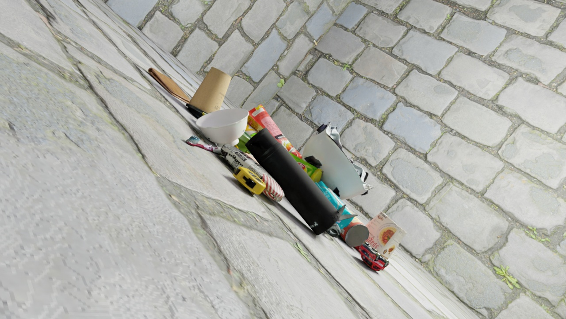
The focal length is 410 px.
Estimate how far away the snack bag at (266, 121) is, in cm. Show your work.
Edge pixels: (258, 105), (299, 158)
Real span parallel to the image plane ~ 19.9 cm
Span in pixels = sqrt((299 - 258)**2 + (158 - 105)**2) = 67 px
Distance from the camera = focal length * real span / span in pixels = 410 * 19.9 / 67 = 121.8 cm
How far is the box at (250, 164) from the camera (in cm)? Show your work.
Edge pixels: (221, 146), (283, 197)
Real span parallel to the image plane ~ 16.1 cm
Span in pixels = sqrt((283 - 221)**2 + (197 - 146)**2) = 80 px
Distance from the camera = focal length * real span / span in pixels = 410 * 16.1 / 80 = 82.5 cm
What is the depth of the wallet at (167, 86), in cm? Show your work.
Edge pixels: (151, 67), (188, 103)
Real span parallel to the image plane ~ 14.8 cm
Span in pixels = sqrt((188 - 151)**2 + (103 - 67)**2) = 52 px
Distance from the camera = focal length * real span / span in pixels = 410 * 14.8 / 52 = 116.7 cm
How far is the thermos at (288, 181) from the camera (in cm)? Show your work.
Edge pixels: (255, 135), (330, 227)
Real span parallel to the image plane ~ 25.2 cm
Span in pixels = sqrt((330 - 255)**2 + (227 - 135)**2) = 119 px
Distance from the camera = focal length * real span / span in pixels = 410 * 25.2 / 119 = 86.8 cm
